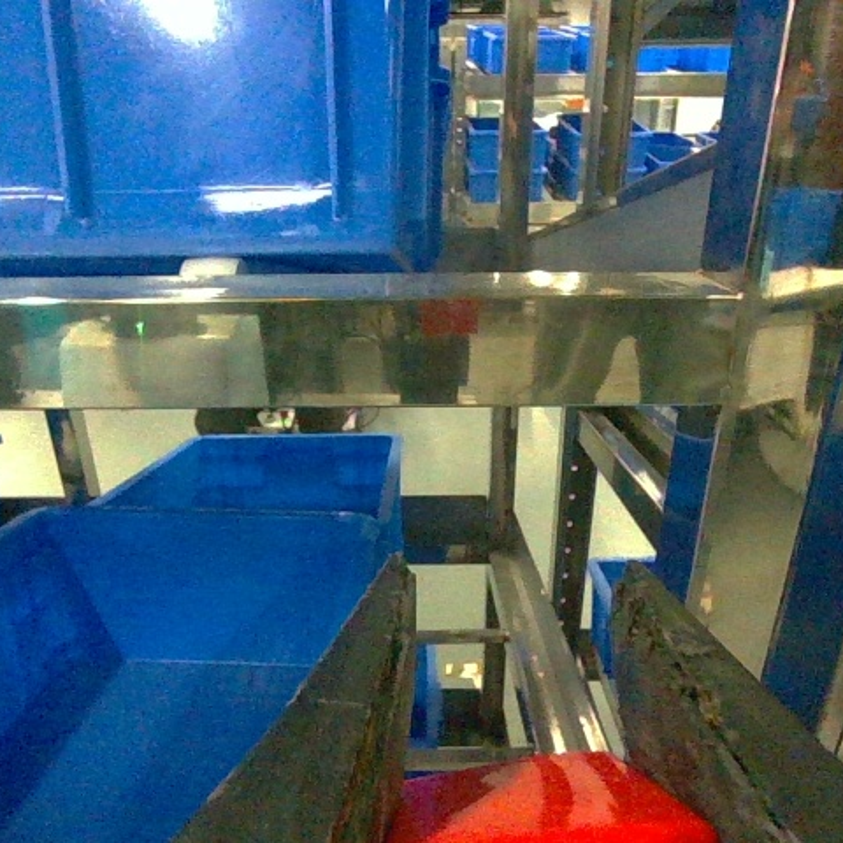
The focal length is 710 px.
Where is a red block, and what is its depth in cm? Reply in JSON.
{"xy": [582, 798], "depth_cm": 7.2}
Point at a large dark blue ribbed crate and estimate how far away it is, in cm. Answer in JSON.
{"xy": [332, 473], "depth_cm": 105.1}
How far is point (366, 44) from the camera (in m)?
0.254
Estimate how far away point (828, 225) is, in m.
0.215
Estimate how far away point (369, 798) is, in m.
0.067
